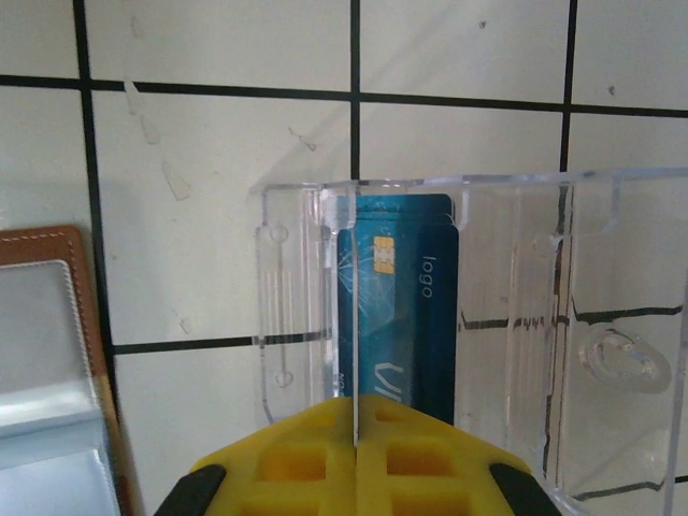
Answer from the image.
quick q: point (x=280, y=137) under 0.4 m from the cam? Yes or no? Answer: yes
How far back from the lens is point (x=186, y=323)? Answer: about 0.170 m
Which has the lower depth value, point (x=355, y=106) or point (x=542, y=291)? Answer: point (x=355, y=106)
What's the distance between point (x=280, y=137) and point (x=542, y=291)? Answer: about 0.140 m
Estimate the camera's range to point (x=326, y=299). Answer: about 0.179 m
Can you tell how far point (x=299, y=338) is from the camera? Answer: about 0.180 m
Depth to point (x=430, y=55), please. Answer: about 0.176 m
